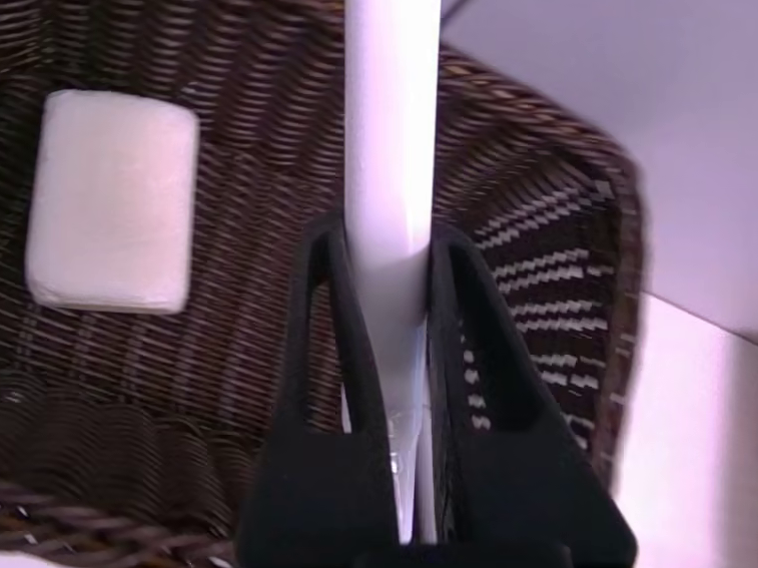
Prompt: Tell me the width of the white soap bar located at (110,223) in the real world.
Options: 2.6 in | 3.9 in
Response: 2.6 in

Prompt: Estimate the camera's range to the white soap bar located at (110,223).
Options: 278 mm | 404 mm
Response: 278 mm

